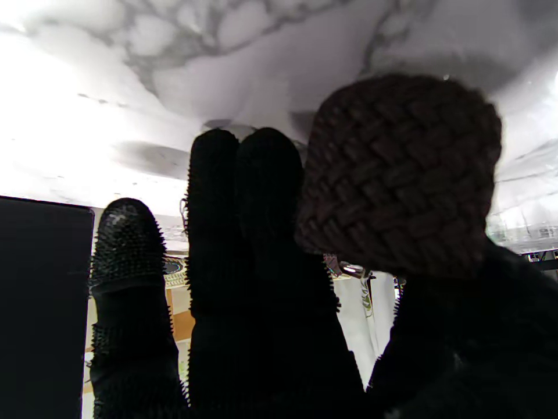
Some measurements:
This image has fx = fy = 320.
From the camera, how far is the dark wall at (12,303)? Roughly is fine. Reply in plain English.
I'd estimate 5 in.
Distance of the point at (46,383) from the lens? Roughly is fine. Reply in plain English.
5 in, roughly.
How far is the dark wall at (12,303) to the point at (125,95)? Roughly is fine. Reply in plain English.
About 4 in apart.
